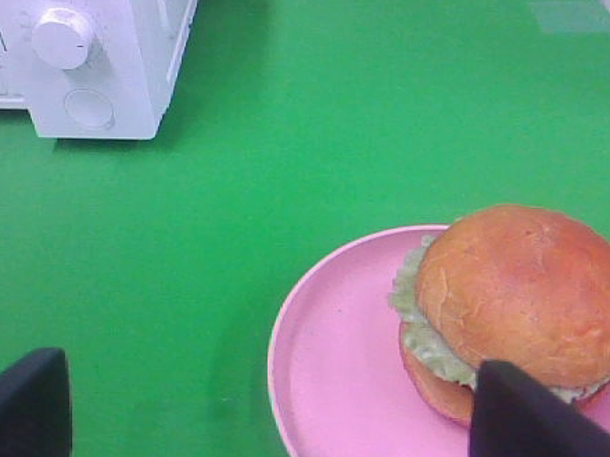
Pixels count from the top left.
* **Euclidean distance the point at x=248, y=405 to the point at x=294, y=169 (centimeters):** 19.8
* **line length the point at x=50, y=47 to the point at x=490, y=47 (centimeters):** 38.5
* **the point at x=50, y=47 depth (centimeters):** 44.3
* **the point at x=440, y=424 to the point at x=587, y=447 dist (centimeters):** 30.3
